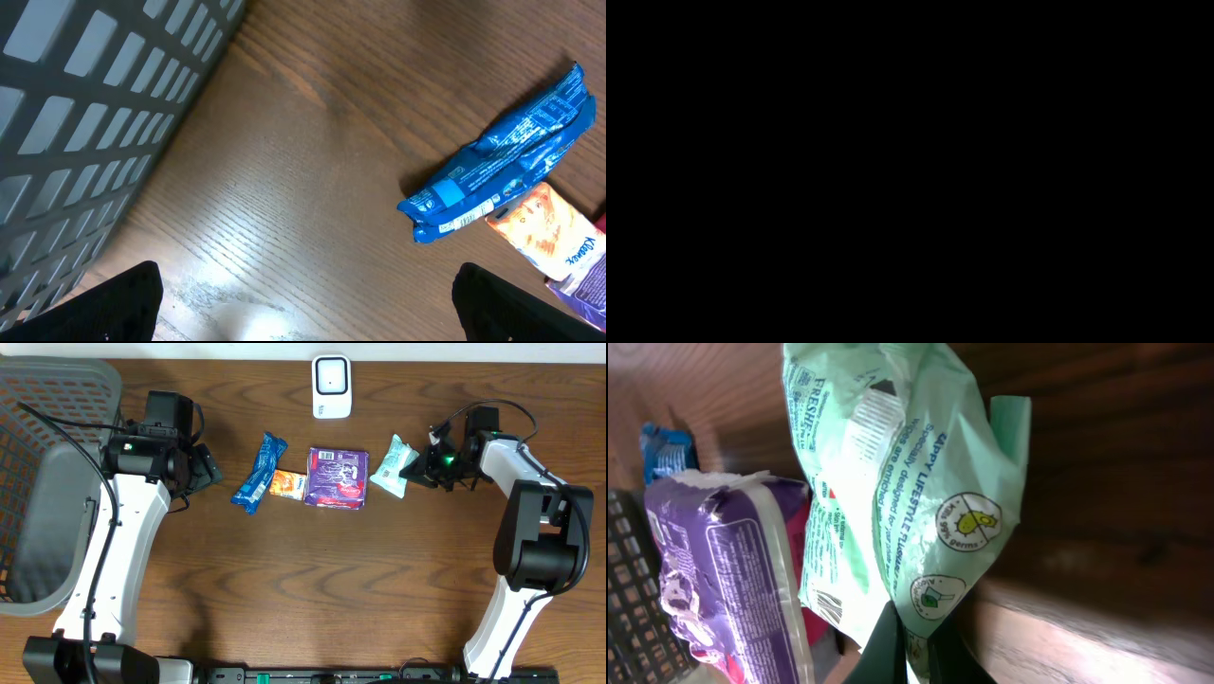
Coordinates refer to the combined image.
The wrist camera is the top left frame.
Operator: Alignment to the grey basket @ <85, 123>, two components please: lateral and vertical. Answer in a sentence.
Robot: Move 10.2 centimeters left and 2.9 centimeters up to align with the grey basket @ <85, 123>.
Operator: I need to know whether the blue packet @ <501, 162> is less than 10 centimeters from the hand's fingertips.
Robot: No.
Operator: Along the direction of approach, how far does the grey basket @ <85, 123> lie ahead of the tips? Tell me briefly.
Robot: 6.7 centimeters ahead.
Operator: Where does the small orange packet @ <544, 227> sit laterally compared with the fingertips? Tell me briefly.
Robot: Roughly 19.8 centimeters right.
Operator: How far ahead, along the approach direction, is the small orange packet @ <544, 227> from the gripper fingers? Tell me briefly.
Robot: Close to 13.5 centimeters.
